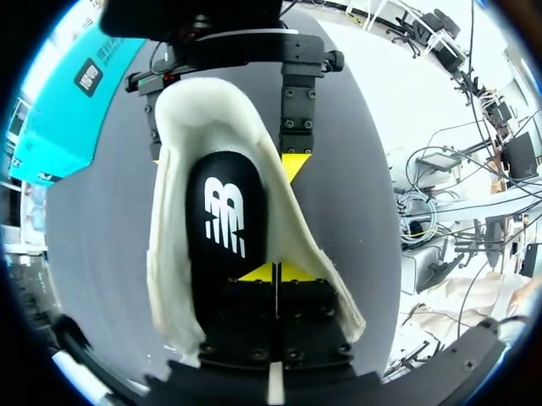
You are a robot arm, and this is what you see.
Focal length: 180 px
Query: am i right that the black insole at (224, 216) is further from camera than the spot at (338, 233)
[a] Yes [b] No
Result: b
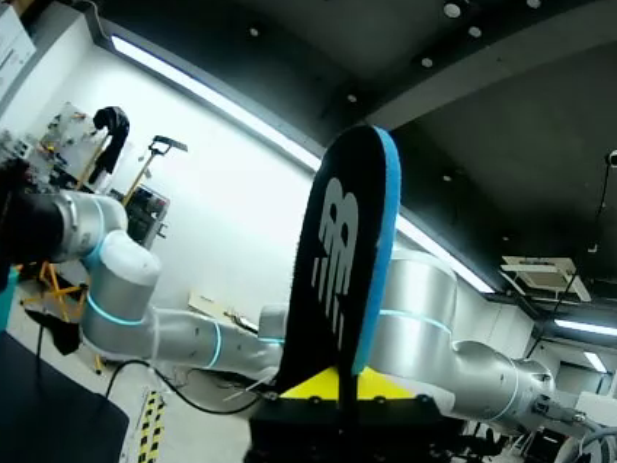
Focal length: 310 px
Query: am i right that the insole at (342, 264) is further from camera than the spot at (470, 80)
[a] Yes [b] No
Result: b
